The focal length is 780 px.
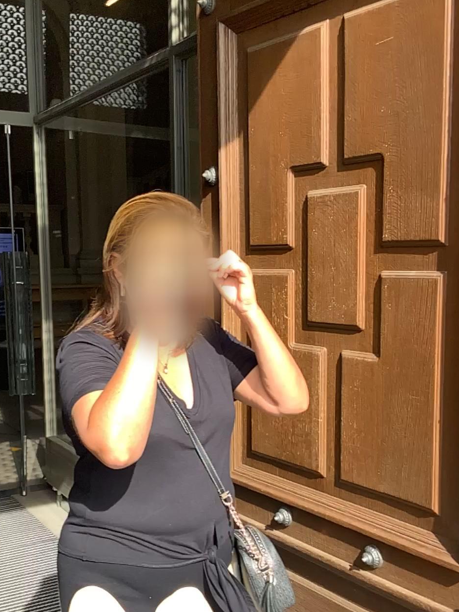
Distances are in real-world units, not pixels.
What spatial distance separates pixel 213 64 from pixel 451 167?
1.05 meters

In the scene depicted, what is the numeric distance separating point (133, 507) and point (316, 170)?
3.71 ft

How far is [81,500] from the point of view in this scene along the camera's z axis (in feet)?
4.97

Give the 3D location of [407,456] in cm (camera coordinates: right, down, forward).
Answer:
(45, 38, 194)

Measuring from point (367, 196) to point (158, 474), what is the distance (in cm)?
96

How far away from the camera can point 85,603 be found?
1.46 meters

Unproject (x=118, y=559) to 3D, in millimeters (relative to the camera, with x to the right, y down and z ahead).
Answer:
(-210, 479, 1453)

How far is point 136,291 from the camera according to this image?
1359 mm

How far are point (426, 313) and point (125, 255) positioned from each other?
2.62ft

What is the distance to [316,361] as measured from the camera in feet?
7.22

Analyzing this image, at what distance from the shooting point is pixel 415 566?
1932 mm

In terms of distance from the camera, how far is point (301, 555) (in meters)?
2.31

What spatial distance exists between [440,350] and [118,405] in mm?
861

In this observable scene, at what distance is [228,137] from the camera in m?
2.49

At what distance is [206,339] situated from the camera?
1.64 metres

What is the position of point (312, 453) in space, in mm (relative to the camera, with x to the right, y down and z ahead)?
(242, 428, 2255)

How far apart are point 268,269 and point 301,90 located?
526mm

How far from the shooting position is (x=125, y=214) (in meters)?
1.48
